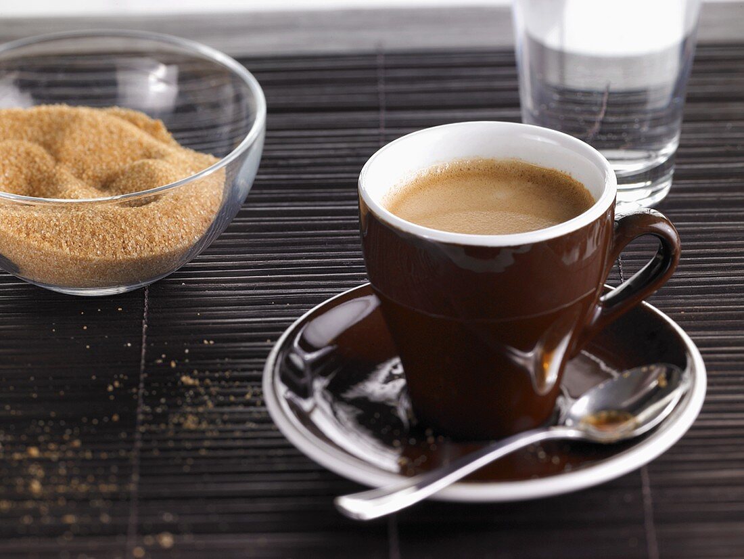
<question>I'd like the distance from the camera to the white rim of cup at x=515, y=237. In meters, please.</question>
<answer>Somewhere near 0.370 m.</answer>
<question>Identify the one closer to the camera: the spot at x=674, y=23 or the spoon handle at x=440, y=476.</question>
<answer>The spoon handle at x=440, y=476 is nearer.</answer>
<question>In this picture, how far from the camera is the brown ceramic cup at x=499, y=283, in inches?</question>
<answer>14.8 in.</answer>
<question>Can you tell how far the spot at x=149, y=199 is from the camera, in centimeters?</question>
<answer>The depth is 47.2 cm.</answer>
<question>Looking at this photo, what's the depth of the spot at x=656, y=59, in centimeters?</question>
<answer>About 52.7 cm.</answer>
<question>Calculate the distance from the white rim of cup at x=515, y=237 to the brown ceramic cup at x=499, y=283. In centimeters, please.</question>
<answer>I'd say 1.4 cm.</answer>
